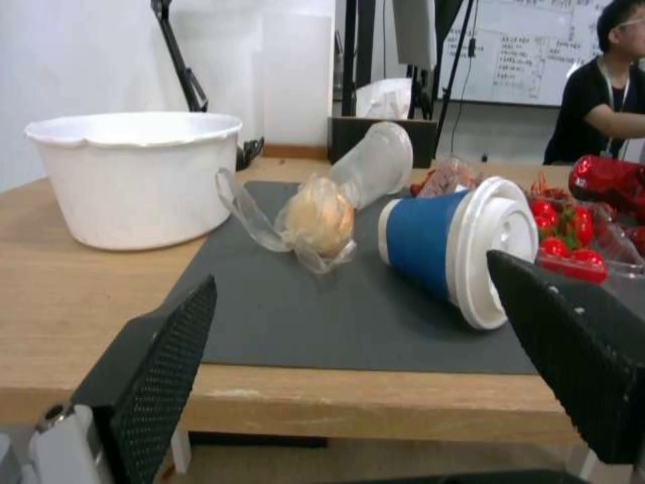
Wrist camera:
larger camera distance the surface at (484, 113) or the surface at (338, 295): The surface at (484, 113)
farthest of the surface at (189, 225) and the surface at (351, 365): The surface at (189, 225)
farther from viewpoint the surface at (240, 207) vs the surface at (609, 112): The surface at (609, 112)
